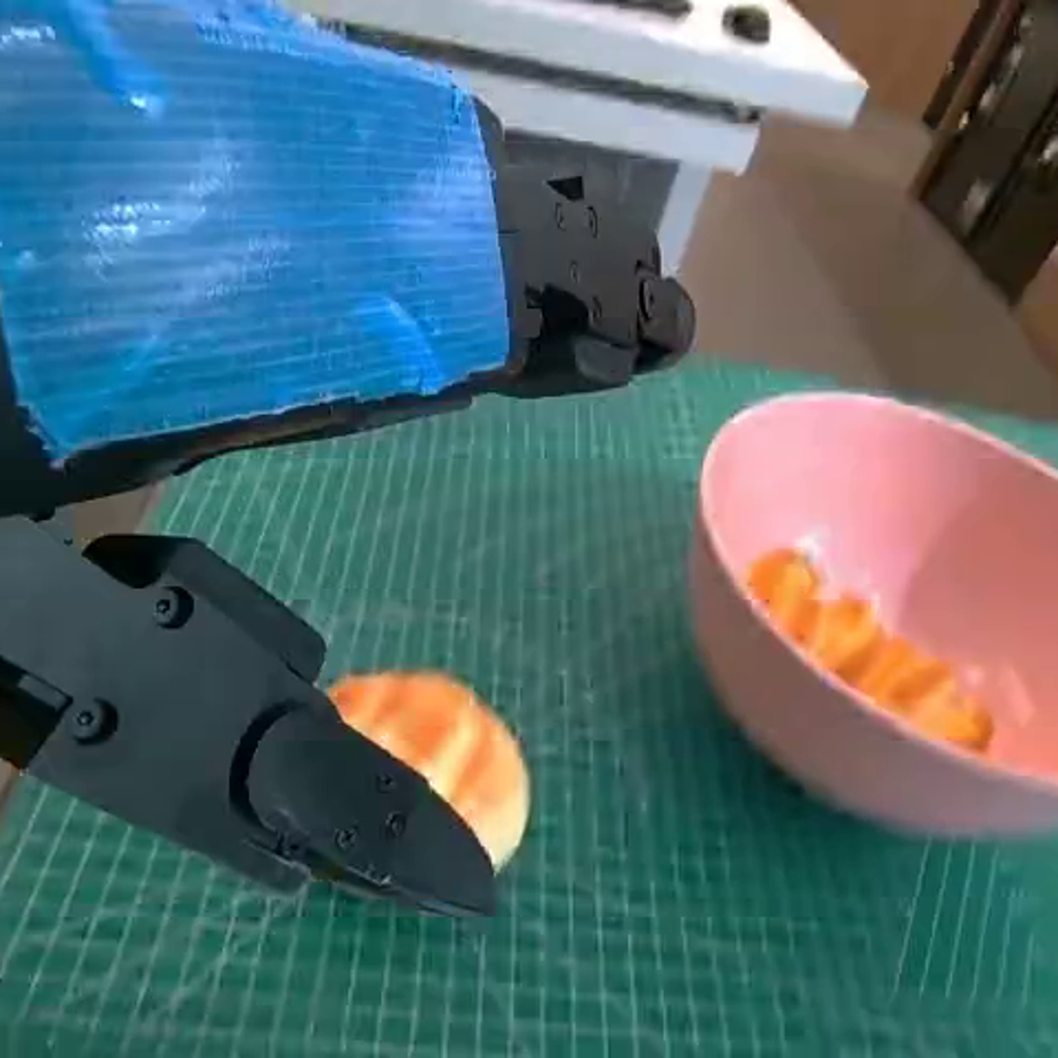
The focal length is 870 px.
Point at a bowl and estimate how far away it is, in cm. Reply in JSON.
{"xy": [1054, 662], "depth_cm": 34.3}
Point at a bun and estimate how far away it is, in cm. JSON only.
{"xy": [457, 748], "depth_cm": 27.1}
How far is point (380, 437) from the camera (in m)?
0.44
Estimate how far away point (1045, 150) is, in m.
2.44
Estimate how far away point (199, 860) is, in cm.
27.0
